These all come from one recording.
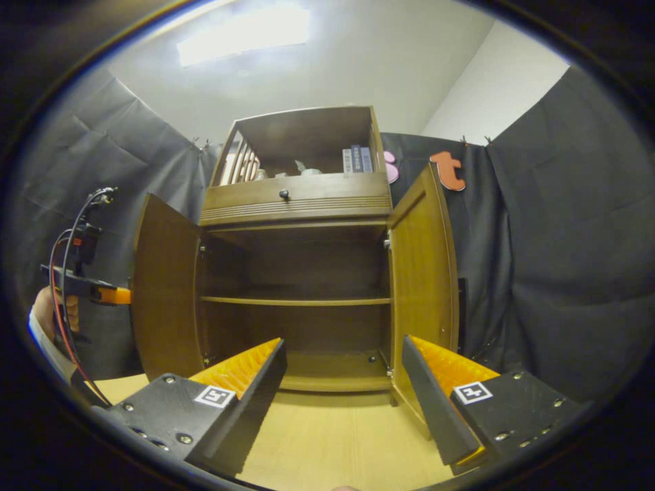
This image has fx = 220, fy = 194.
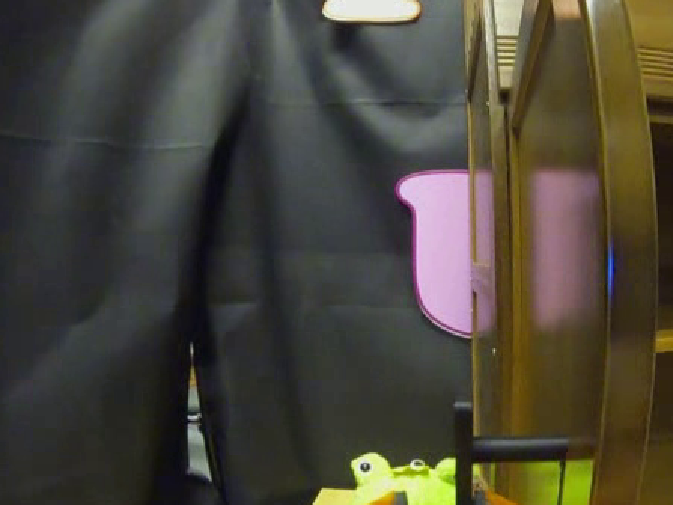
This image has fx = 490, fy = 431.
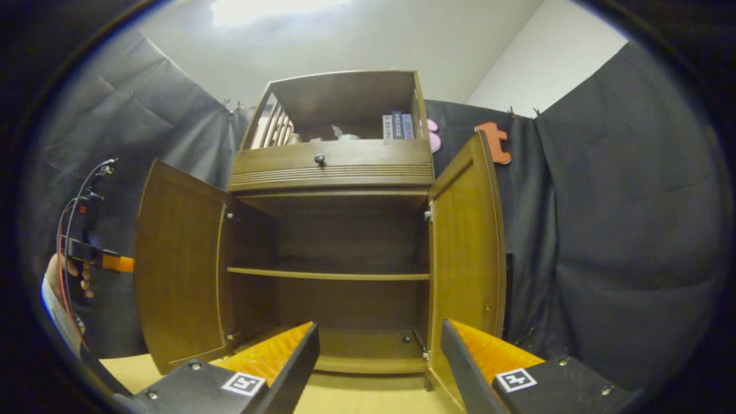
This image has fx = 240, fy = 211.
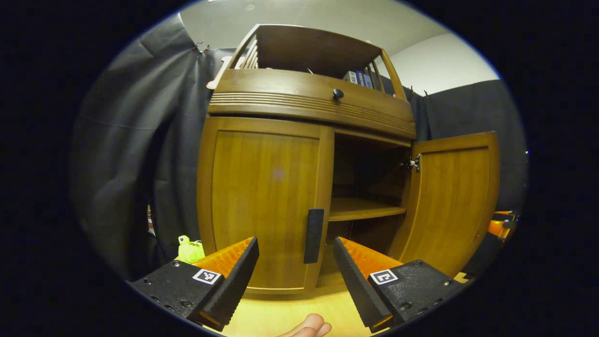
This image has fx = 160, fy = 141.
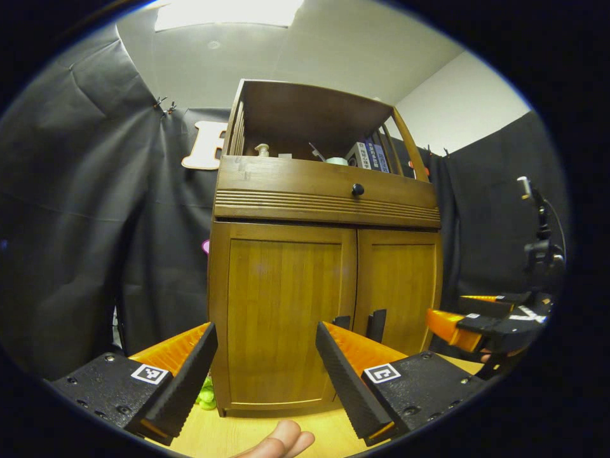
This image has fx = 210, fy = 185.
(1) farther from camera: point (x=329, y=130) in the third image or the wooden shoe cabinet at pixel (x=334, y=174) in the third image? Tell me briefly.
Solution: Farther: point (x=329, y=130) in the third image
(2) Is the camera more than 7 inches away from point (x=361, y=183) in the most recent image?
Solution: Yes
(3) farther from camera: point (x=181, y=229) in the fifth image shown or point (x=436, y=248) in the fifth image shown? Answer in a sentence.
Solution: Point (x=181, y=229) in the fifth image shown is further.
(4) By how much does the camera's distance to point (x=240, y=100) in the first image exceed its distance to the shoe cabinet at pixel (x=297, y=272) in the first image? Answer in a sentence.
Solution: It's 31.8 inches farther away.
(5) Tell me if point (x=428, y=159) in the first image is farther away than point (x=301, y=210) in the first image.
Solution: Yes
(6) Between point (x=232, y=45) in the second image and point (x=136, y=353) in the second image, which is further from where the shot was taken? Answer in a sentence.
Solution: It would be point (x=232, y=45) in the second image.
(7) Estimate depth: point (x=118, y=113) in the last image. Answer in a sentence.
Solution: That's 14.2 inches.
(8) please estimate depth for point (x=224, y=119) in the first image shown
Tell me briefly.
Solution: 75.1 inches.
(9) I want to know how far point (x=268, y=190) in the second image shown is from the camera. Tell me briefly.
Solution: Looks like 30.0 inches.
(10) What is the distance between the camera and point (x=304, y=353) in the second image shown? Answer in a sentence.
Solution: I'd estimate 30.0 inches.
